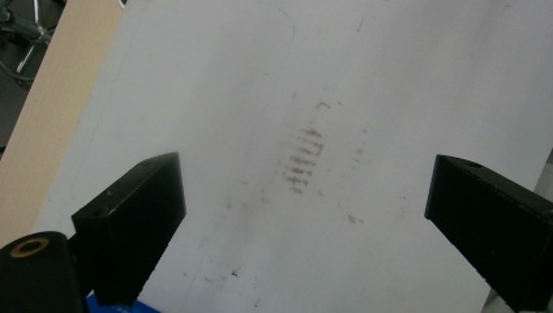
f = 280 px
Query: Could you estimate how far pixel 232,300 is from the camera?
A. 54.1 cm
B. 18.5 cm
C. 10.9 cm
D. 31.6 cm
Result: D
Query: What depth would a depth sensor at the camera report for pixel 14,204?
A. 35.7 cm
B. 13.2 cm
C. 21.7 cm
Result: A
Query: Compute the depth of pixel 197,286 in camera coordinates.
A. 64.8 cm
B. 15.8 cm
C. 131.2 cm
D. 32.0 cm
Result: D
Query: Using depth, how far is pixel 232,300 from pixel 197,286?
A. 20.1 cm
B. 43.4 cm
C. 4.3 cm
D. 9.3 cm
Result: C
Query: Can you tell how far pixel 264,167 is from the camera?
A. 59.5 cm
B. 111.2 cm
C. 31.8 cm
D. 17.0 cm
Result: C
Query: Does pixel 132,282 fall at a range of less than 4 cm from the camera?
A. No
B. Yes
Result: A
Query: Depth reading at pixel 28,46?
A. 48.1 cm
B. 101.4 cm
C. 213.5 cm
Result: B
